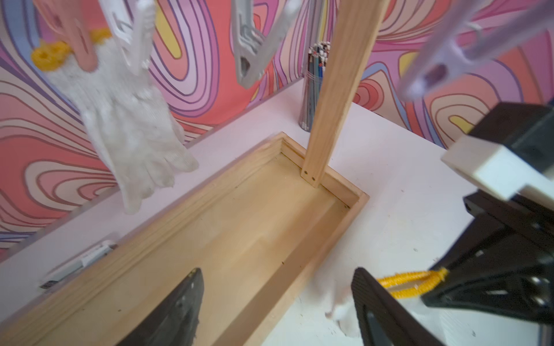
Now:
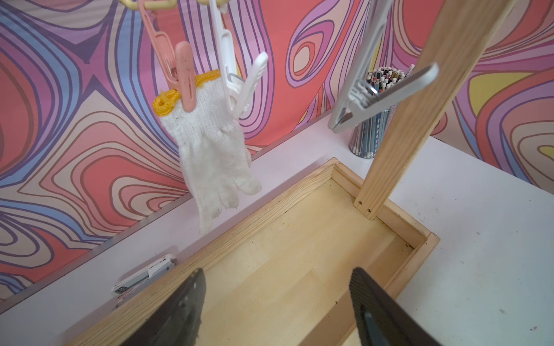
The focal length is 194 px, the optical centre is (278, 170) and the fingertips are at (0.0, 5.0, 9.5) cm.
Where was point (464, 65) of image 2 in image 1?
[369, 30]
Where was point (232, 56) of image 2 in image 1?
[119, 1]
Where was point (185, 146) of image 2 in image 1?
[89, 112]
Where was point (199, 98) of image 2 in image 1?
[101, 57]
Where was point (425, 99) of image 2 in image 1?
[344, 65]
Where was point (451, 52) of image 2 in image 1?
[358, 17]
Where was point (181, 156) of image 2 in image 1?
[85, 124]
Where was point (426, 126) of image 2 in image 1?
[347, 91]
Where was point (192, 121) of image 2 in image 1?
[95, 83]
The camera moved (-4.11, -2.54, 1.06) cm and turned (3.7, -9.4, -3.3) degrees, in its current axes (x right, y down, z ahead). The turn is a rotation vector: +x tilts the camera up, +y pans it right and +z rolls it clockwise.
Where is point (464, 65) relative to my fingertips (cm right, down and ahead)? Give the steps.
Match in image 1: (369, 30)
Lens distortion: small
Corrected for the turn = (369, 30) rotated by (-3.7, 9.4, 3.3) degrees = (414, 42)
Shift in x = 414 − 464 = -50 px
Pixels from centre = 414 − 278 = 136 px
Depth = (focal length × move right − pixels from centre × move ahead) / shift = (194 × (-4.11) − 136 × 1.06) / (-50) = (-797.34 − 144.16) / (-50) = -941.5 / (-50) = 18.8 cm
Right of the camera ≈ 18.2 cm
Down from the camera ≈ -9.6 cm
Offset = (right, down, depth) − fingertips = (18.2, -9.6, 18.8) − (0.0, 5.0, 9.5) = (18.2, -14.6, 9.3) cm
Would closing now pinch that exact spot? no
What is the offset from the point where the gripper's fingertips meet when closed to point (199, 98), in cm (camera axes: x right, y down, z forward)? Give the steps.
Match in image 1: (101, 57)
Lens distortion: small
Corrected for the turn = (101, 57) rotated by (-3.7, 9.4, 3.3) degrees = (162, 77)
Shift in x = 162 − 199 = -37 px
Pixels from centre = 162 − 278 = -116 px
Depth = (focal length × move right − pixels from centre × move ahead) / shift = (194 × (-4.11) − (-116) × 1.06) / (-37) = (-797.34 − (-122.96)) / (-37) = -674.38 / (-37) = 18.2 cm
Right of the camera ≈ -7.4 cm
Down from the camera ≈ -6.3 cm
Offset = (right, down, depth) − fingertips = (-7.4, -6.3, 18.2) − (0.0, 5.0, 9.5) = (-7.4, -11.3, 8.7) cm
Would closing now pinch that exact spot? no
